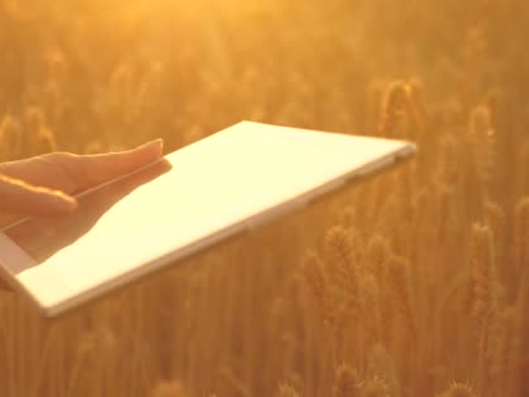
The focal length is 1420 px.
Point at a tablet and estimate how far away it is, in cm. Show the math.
Location: (178, 210)
Opposite edges: (1, 272), (413, 145)
Size in the image = sqrt((413 - 1)**2 + (272 - 145)**2) = 431 px
True size ~ 23.5 cm
Depth = focal length * true size / size in the image = 1420 * 23.5 / 431 = 77.4 cm
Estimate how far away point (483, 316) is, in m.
0.998
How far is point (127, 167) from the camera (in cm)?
90.5
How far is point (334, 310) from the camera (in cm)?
98.6
